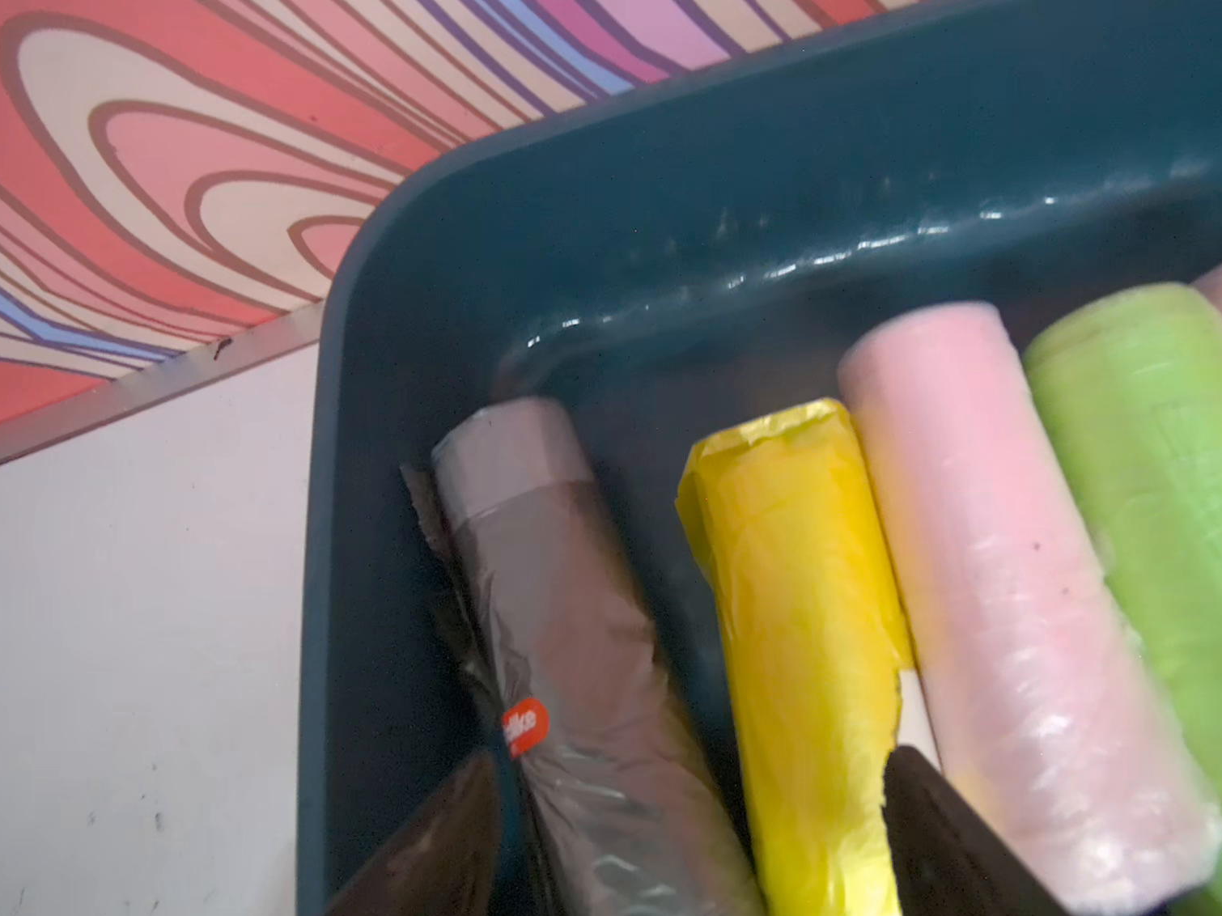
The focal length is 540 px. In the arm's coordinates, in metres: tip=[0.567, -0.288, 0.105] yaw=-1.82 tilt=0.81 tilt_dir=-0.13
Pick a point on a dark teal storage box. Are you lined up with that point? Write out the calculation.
Dark teal storage box: pixel (647, 257)
Going straight down, the gripper lands at: (717, 739)
Offset right in the picture ~ -0.020 m
Offset up in the picture ~ 0.147 m
Picture right, in the arm's axes = (cos(yaw), sin(yaw)) = (cos(-1.82), sin(-1.82)) = (-0.247, -0.969)
Picture up, in the arm's axes = (-sin(yaw), cos(yaw)) = (0.969, -0.247)
Move = offset right * picture right + offset up * picture up = -0.020 * (-0.247, -0.969) + 0.147 * (0.969, -0.247) = (0.147, -0.017) m
Goal = tip + move = (0.567, -0.288) + (0.147, -0.017) = (0.714, -0.305) m
Length of the move = sqrt(0.147**2 + (-0.017)**2) = 0.148 m
Lined up (within 0.02 m)? 0.148 >= 0.02, so no
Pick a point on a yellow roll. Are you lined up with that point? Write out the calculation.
Yellow roll: pixel (776, 507)
Going straight down, the gripper lands at: (717, 739)
Offset right in the picture ~ 0.019 m
Offset up in the picture ~ 0.055 m
Picture right, in the arm's axes = (cos(yaw), sin(yaw)) = (cos(-1.82), sin(-1.82)) = (-0.247, -0.969)
Picture up, in the arm's axes = (-sin(yaw), cos(yaw)) = (0.969, -0.247)
Move = offset right * picture right + offset up * picture up = 0.019 * (-0.247, -0.969) + 0.055 * (0.969, -0.247) = (0.049, -0.032) m
Goal = tip + move = (0.567, -0.288) + (0.049, -0.032) = (0.616, -0.320) m
Length of the move = sqrt(0.049**2 + (-0.032)**2) = 0.059 m
Lined up (within 0.02 m)? 0.059 >= 0.02, so no
